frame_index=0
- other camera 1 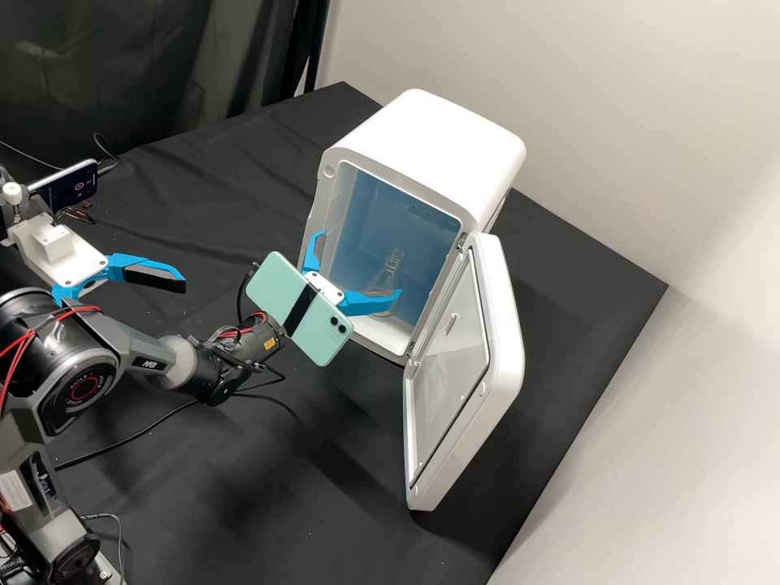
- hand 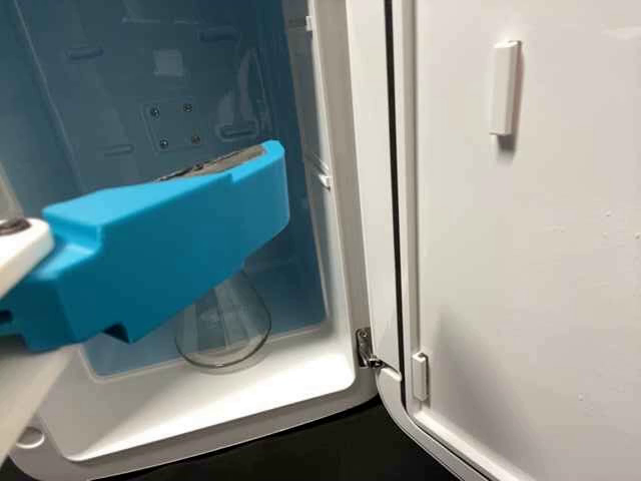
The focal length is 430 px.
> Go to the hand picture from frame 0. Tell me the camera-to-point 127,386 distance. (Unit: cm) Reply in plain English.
About 36.2 centimetres.
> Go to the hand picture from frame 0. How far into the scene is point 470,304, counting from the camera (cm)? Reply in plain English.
Depth: 22.7 centimetres.
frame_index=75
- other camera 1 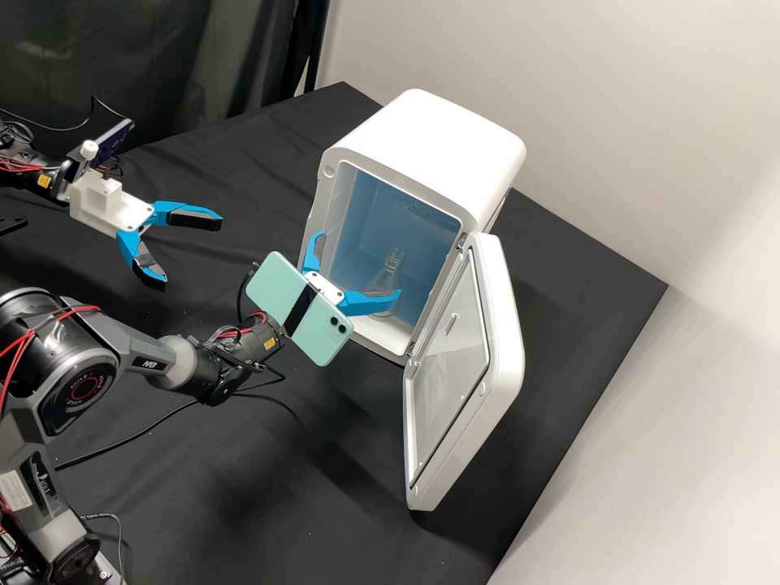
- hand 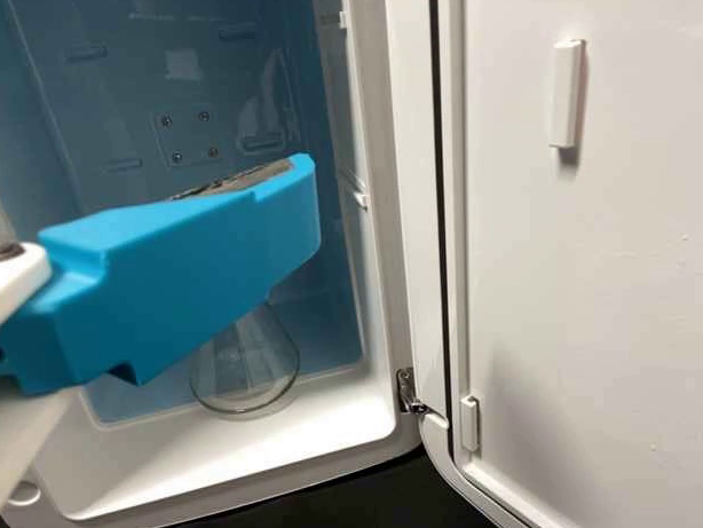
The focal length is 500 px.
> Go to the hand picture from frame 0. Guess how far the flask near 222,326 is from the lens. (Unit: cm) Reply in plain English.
I'd estimate 39.3 centimetres.
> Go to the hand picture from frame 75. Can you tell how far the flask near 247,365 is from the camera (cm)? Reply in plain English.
The camera is 37.8 centimetres from the flask near 247,365.
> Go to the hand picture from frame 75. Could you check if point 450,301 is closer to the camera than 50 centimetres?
Yes.
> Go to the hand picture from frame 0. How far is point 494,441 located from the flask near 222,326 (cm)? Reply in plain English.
I get 23.7 centimetres.
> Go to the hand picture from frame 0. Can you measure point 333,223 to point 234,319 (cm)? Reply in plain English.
Roughly 15.5 centimetres in a straight line.
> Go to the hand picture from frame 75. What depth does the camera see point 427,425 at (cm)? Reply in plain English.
About 31.0 centimetres.
